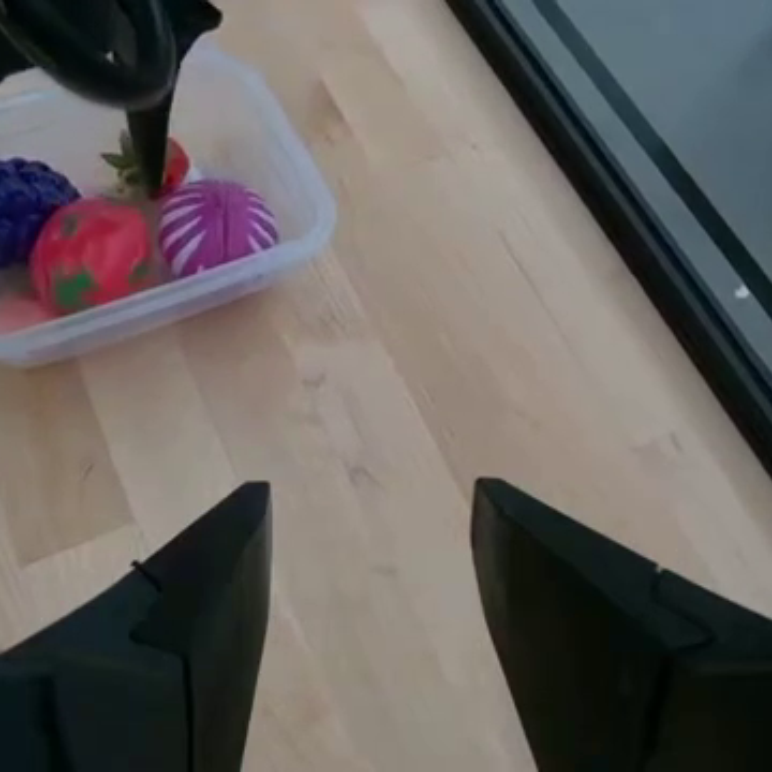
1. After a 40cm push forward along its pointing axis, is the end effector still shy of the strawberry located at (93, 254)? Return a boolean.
false
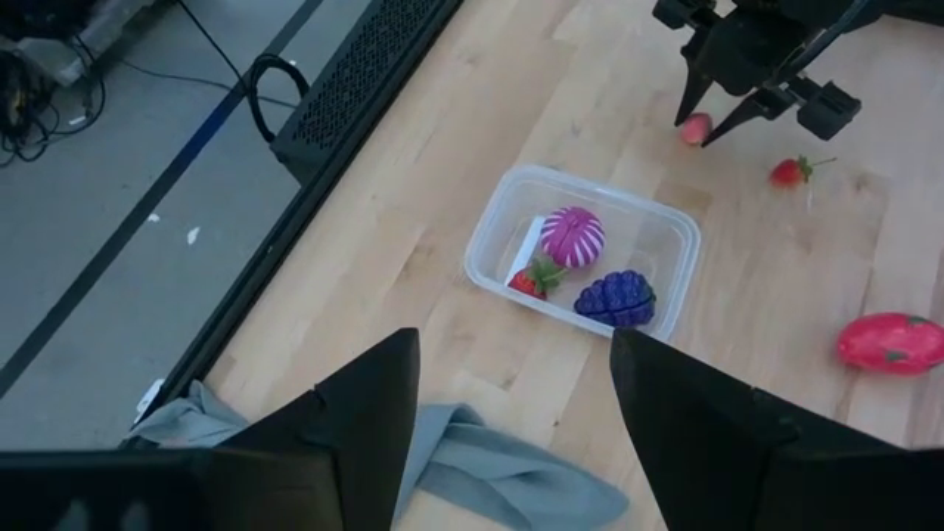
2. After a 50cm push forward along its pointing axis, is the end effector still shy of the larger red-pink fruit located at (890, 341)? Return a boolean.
false
